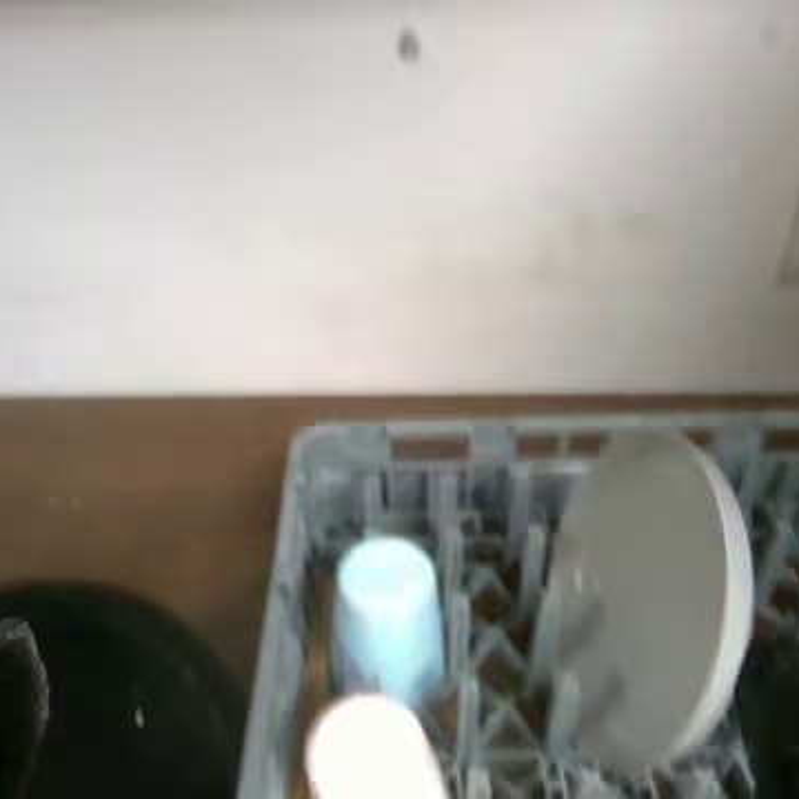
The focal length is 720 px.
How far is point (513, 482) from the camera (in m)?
0.542
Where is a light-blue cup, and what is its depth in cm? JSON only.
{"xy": [389, 635], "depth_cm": 40.5}
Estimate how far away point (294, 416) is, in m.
0.708
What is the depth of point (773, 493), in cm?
53.6
